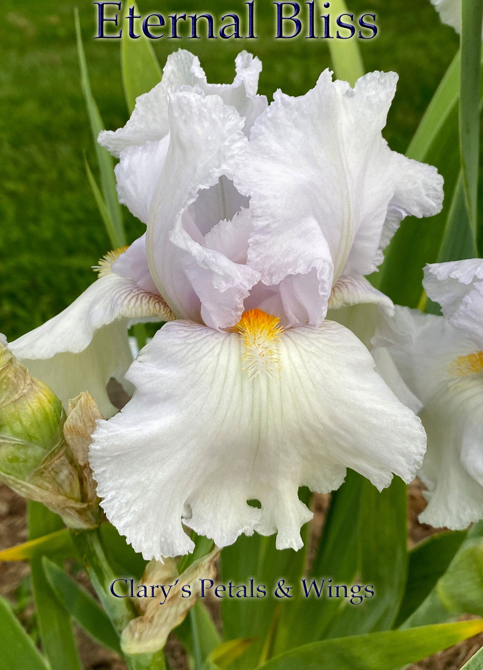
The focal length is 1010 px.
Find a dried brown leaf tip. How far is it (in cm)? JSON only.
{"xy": [171, 606], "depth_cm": 35.6}
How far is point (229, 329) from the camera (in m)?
0.351
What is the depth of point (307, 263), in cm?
33.5
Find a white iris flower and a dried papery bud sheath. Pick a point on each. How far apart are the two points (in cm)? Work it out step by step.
White iris flower: at (258, 313), depth: about 35.1 cm
Dried papery bud sheath: at (82, 438), depth: about 34.3 cm
Offset across the image: about 7.4 cm
Depth offset = 35.1 - 34.3 = 0.8 cm
Total distance = sqrt(offset across the image^2 + depth offset^2) = sqrt(7.4^2 + 0.8^2) = 7.4 cm
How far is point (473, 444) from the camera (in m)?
0.366
